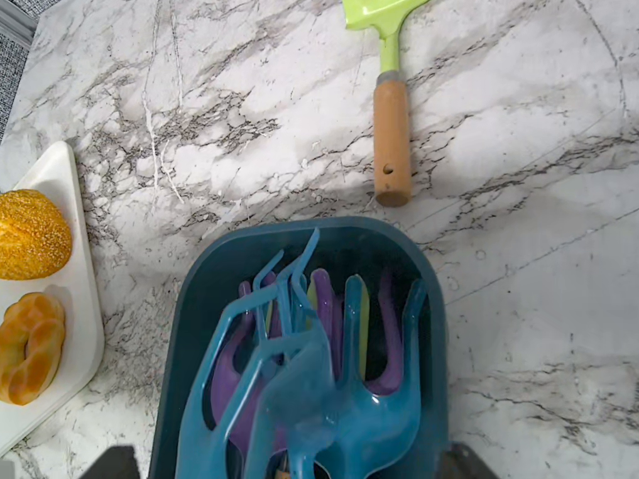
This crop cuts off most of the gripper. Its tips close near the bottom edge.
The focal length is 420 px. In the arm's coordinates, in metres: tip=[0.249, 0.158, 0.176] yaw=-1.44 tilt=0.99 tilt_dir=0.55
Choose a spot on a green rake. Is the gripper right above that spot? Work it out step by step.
Green rake: pixel (387, 83)
Spot straight below the gripper: (453, 447)
Error right in the image ≈ -0.006 m
Error up in the image ≈ 0.212 m
Image right, in the arm's axes = (cos(yaw), sin(yaw)) = (cos(-1.44), sin(-1.44)) = (0.130, -0.991)
Image up, in the arm's axes = (-sin(yaw), cos(yaw)) = (0.991, 0.130)
Move = error right · image right + error up · image up = -0.006 · (0.130, -0.991) + 0.212 · (0.991, 0.130) = (0.209, 0.034) m
New position = tip + move = (0.249, 0.158) + (0.209, 0.034) = (0.458, 0.192) m
Length of the move = √(0.209² + 0.034²) = 0.212 m
Lined up (within 0.02 m)? 0.212 ≥ 0.02, so no
